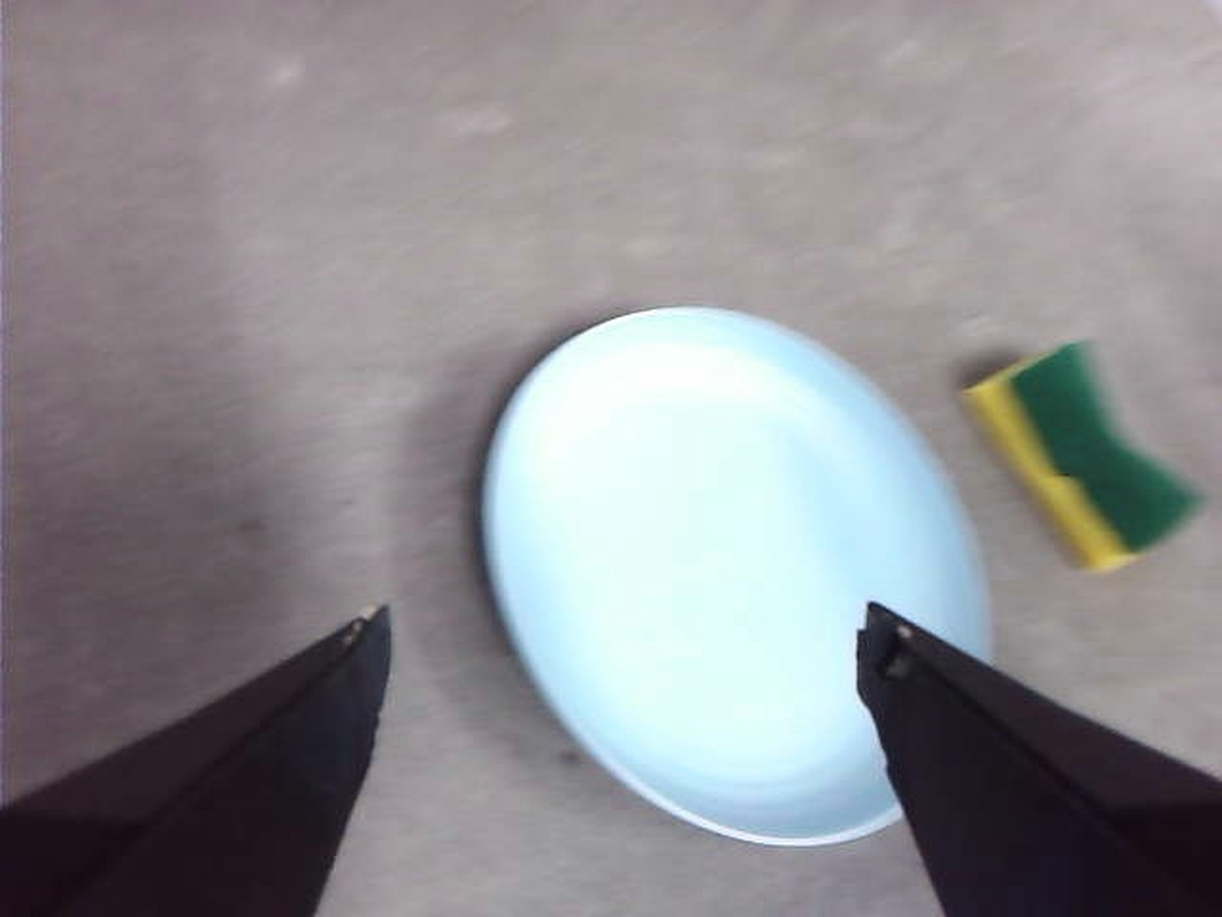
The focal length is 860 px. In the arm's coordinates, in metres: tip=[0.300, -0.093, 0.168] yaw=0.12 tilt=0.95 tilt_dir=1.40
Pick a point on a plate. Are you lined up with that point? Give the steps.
Plate: pixel (707, 491)
Where the gripper would land, going straight down: (430, 806)
Error right in the picture ≈ 0.094 m
Error up in the picture ≈ 0.121 m
Picture right, in the arm's axes = (cos(yaw), sin(yaw)) = (cos(0.12), sin(0.12)) = (0.993, 0.120)
Picture up, in the arm's axes = (-sin(yaw), cos(yaw)) = (-0.120, 0.993)
Move = error right × picture right + error up × picture up = 0.094 × (0.993, 0.120) + 0.121 × (-0.120, 0.993) = (0.079, 0.131) m
Target = tip + move = (0.300, -0.093) + (0.079, 0.131) = (0.379, 0.038) m
Distance to move = √(0.079² + 0.131²) = 0.153 m
Lined up (within 0.02 m)? 0.153 ≥ 0.02, so no
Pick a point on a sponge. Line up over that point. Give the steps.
Sponge: pixel (1114, 501)
Where the gripper would land, going straight down: (430, 806)
Error right in the picture ≈ 0.293 m
Error up in the picture ≈ 0.145 m
Picture right, in the arm's axes = (cos(yaw), sin(yaw)) = (cos(0.12), sin(0.12)) = (0.993, 0.120)
Picture up, in the arm's axes = (-sin(yaw), cos(yaw)) = (-0.120, 0.993)
Move = error right × picture right + error up × picture up = 0.293 × (0.993, 0.120) + 0.145 × (-0.120, 0.993) = (0.274, 0.179) m
Target = tip + move = (0.300, -0.093) + (0.274, 0.179) = (0.574, 0.086) m
Distance to move = √(0.274² + 0.179²) = 0.327 m
Lined up before moving (within 0.02 m)? 0.327 ≥ 0.02, so no
